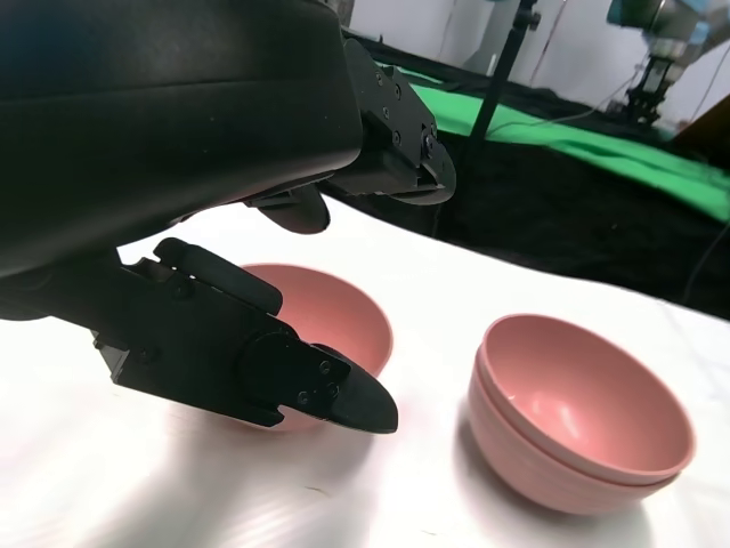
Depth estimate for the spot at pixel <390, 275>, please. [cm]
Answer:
~44.9 centimetres
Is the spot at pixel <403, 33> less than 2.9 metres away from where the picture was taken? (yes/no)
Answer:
yes
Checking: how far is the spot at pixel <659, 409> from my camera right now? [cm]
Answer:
~26.4 centimetres
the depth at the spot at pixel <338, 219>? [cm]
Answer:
~53.6 centimetres
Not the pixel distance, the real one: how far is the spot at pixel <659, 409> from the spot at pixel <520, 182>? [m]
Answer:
~0.598 metres
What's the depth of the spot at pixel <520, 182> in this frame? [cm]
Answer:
~80.2 centimetres
